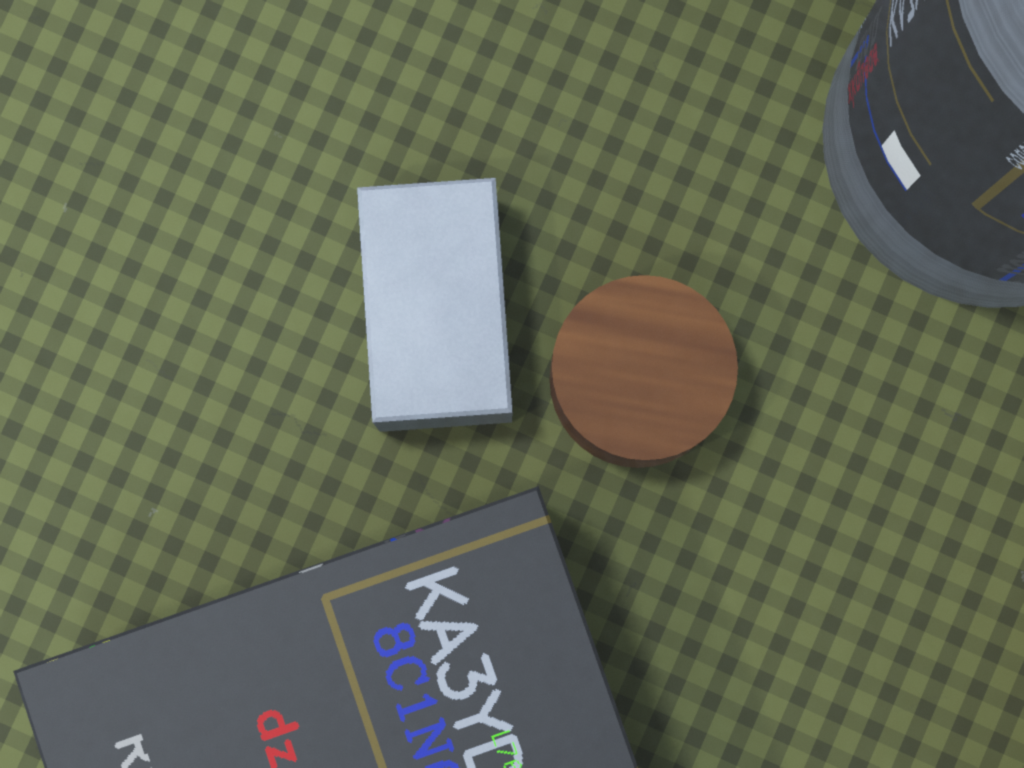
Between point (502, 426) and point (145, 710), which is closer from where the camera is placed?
point (145, 710)

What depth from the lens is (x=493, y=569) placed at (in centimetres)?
45.7

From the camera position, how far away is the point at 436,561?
457 millimetres

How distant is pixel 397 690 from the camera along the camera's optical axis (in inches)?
17.87

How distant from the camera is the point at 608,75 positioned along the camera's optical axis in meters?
0.532

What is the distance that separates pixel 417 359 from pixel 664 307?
2.38 inches

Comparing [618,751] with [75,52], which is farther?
[75,52]

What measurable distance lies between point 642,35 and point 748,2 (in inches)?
1.13

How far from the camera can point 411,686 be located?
17.87 inches

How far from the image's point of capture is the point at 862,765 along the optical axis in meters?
0.514

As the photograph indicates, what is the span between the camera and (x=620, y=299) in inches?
19.53

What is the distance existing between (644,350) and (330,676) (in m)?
0.109

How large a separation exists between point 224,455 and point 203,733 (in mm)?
90

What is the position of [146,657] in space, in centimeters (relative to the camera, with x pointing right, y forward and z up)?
(-8.0, 45.4, -6.0)

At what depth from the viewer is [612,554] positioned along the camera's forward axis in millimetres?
519

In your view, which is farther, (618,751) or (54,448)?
(54,448)

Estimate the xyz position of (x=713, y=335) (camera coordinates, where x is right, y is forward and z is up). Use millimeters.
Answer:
(48, 495, 12)
